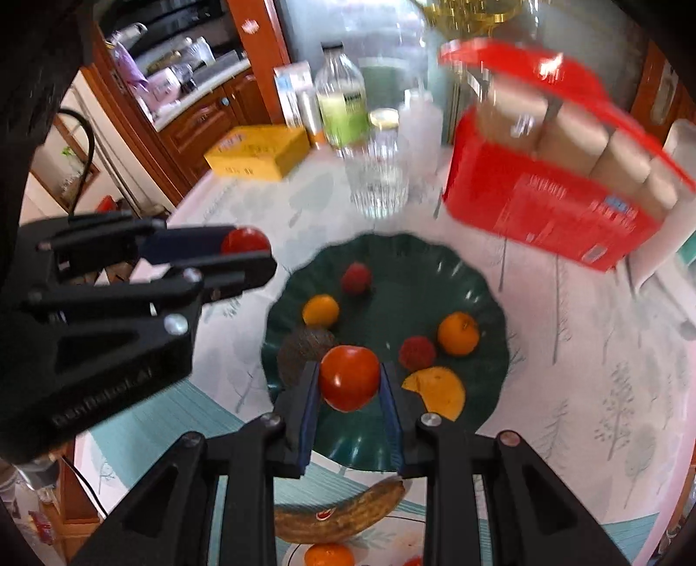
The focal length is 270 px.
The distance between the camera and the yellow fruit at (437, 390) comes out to 19.0 cm.
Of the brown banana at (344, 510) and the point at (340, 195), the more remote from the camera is the point at (340, 195).
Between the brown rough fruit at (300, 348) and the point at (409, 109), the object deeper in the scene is the point at (409, 109).
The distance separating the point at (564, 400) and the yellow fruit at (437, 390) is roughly 17.6 cm.
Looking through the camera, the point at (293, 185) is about 38.4 cm away.
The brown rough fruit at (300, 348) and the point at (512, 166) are 24.9 cm apart.
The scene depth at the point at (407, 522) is 18.5 cm.
